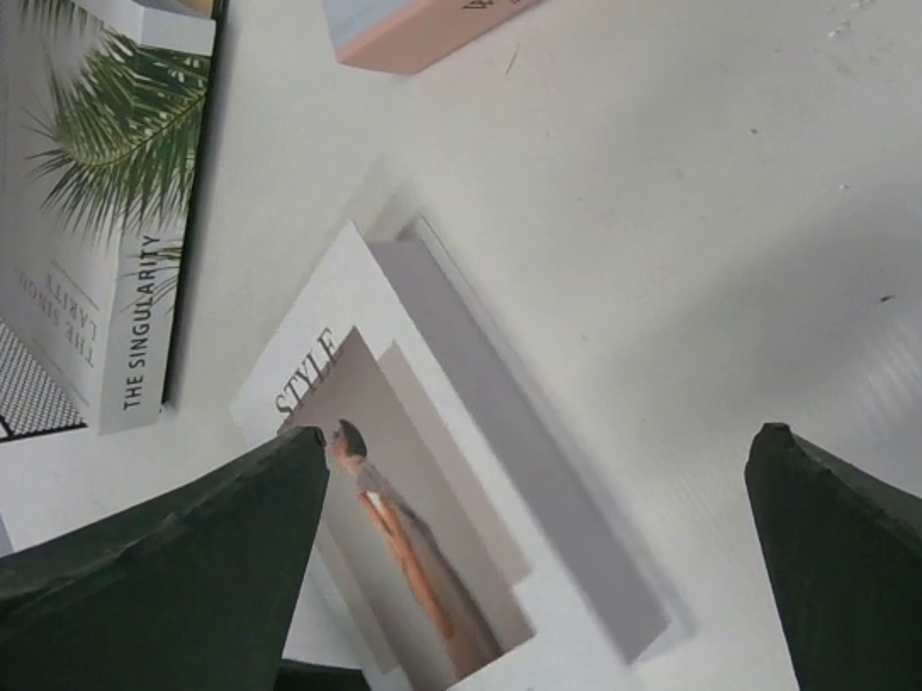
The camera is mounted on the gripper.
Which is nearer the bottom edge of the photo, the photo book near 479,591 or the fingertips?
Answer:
the photo book near 479,591
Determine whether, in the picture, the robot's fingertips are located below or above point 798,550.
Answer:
above
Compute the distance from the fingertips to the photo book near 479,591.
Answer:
roughly 172 millimetres
